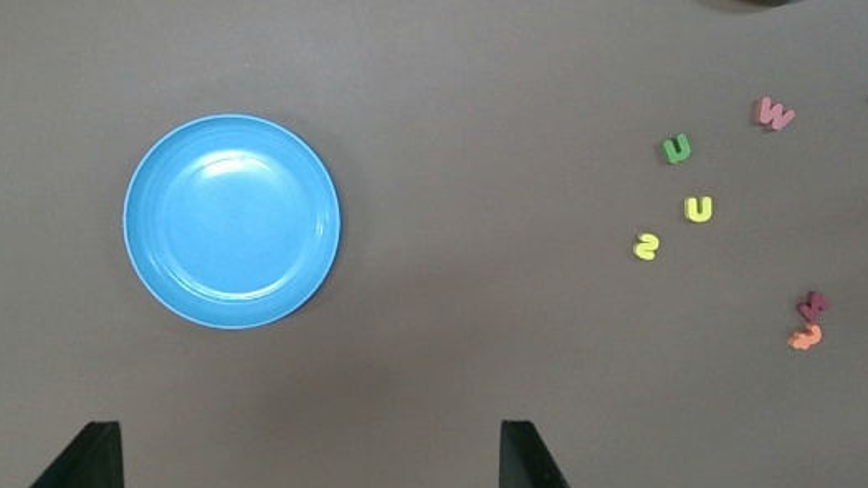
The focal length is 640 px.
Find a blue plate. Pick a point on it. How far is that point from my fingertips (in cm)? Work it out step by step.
Where the fingertips would meet: pixel (313, 435), depth ≈ 16.4 cm
Blue plate: pixel (233, 219), depth ≈ 60.5 cm
Ahead = object depth − fingertip depth = 60.5 − 16.4 = 44.1 cm
Right of the fingertips ≈ -10.3 cm
Down from the fingertips ≈ -3.7 cm
Straight-line distance = √(ahead² + right² + down²) = √(44.1² + (-10.3)² + (-3.7)²) = 45.4 cm
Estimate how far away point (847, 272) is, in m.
0.633
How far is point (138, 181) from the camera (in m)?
0.582
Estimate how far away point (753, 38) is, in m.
0.615
